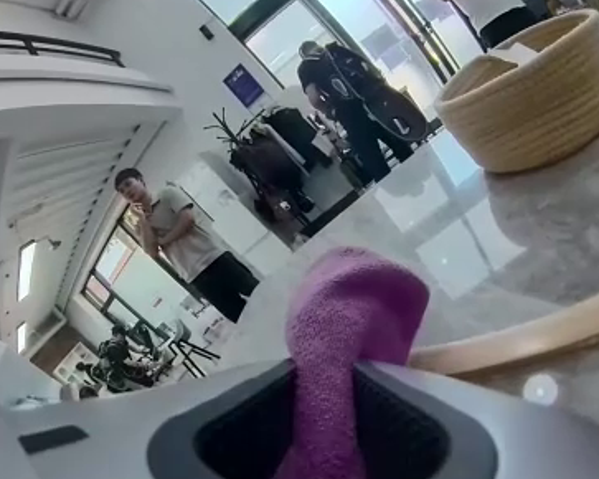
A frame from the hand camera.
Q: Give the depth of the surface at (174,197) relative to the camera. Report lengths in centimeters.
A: I'd estimate 153.7 centimeters.
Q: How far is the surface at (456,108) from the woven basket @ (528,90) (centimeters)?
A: Approximately 6.4 centimeters.
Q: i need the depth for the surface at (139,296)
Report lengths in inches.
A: I'd say 152.3 inches.
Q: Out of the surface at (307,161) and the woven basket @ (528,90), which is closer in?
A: The closer one is the woven basket @ (528,90).
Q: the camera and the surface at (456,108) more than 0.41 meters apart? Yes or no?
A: no
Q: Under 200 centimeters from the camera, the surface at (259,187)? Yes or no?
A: no
